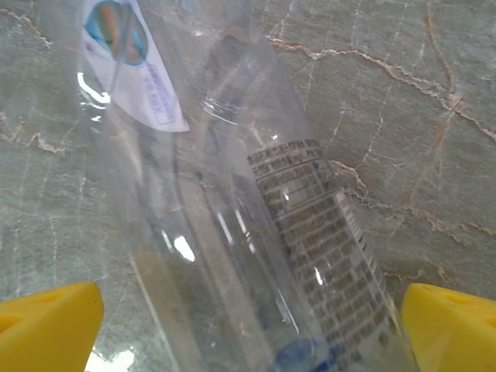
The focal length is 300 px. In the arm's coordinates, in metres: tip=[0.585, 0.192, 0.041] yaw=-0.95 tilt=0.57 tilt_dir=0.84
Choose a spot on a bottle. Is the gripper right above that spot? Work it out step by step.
Bottle: at (260, 277)
Spot straight below the gripper: (255, 292)
Gap right in the picture ≈ 0.001 m
Gap up in the picture ≈ 0.005 m
Picture right, in the arm's axes = (cos(yaw), sin(yaw)) = (cos(-0.95), sin(-0.95)) = (0.582, -0.813)
Picture up, in the arm's axes = (-sin(yaw), cos(yaw)) = (0.813, 0.582)
Move = gap right * picture right + gap up * picture up = 0.001 * (0.582, -0.813) + 0.005 * (0.813, 0.582) = (0.005, 0.002) m
Target = tip + move = (0.585, 0.192) + (0.005, 0.002) = (0.590, 0.194) m
Distance to move = sqrt(0.005^2 + 0.002^2) = 0.005 m
Lined up (within 0.02 m)? 0.005 < 0.02, so yes
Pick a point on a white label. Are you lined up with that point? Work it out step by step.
White label: at (129, 70)
Spot straight below the gripper: (255, 292)
Gap right in the picture ≈ -0.050 m
Gap up in the picture ≈ 0.083 m
Picture right, in the arm's axes = (cos(yaw), sin(yaw)) = (cos(-0.95), sin(-0.95)) = (0.582, -0.813)
Picture up, in the arm's axes = (-sin(yaw), cos(yaw)) = (0.813, 0.582)
Move = gap right * picture right + gap up * picture up = -0.050 * (0.582, -0.813) + 0.083 * (0.813, 0.582) = (0.038, 0.089) m
Target = tip + move = (0.585, 0.192) + (0.038, 0.089) = (0.623, 0.281) m
Distance to move = sqrt(0.038^2 + 0.089^2) = 0.097 m
Lined up (within 0.02 m)? 0.097 >= 0.02, so no
